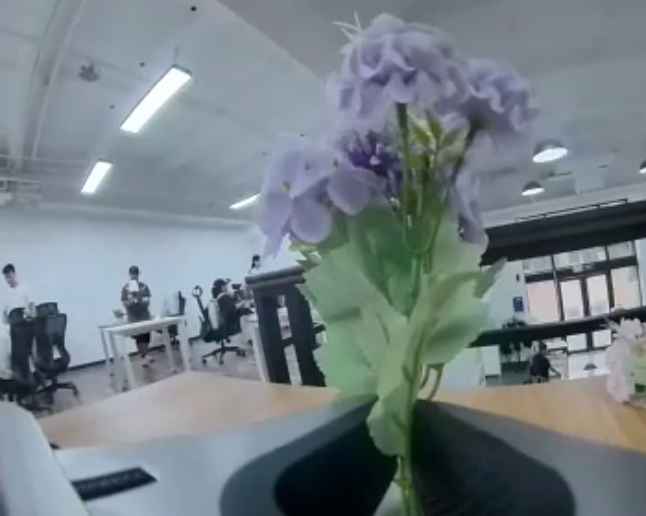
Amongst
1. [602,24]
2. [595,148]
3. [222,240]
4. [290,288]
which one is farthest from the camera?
[222,240]

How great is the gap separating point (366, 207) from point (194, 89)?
13.866 feet

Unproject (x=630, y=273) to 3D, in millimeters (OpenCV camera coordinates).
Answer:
(5783, 353, 3221)

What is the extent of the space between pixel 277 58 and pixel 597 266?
6500 millimetres

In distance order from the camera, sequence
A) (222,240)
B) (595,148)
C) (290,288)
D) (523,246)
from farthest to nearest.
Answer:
1. (222,240)
2. (595,148)
3. (290,288)
4. (523,246)

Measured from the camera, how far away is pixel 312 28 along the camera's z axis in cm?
114.9

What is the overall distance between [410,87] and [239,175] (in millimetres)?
6702

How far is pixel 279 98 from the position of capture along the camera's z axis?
12.408 ft

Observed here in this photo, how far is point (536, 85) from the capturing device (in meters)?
2.856

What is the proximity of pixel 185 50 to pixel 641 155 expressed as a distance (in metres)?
7.395

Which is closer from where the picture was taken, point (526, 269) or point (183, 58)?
point (183, 58)

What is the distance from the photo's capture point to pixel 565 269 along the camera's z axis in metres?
4.105

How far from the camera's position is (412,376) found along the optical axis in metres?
0.100

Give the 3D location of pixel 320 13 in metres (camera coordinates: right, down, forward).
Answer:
(-0.094, -1.202, 1.146)

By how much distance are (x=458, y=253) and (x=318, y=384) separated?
0.779m

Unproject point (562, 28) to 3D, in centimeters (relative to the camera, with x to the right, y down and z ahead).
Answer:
(254.3, -278.5, 184.8)

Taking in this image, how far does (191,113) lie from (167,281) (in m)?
3.472

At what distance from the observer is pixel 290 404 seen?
509 millimetres

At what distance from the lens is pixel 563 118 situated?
335.9 centimetres

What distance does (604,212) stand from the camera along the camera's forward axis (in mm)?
338

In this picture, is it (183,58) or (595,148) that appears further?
(595,148)

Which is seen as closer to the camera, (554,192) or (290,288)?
(290,288)

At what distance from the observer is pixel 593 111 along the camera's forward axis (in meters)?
2.950
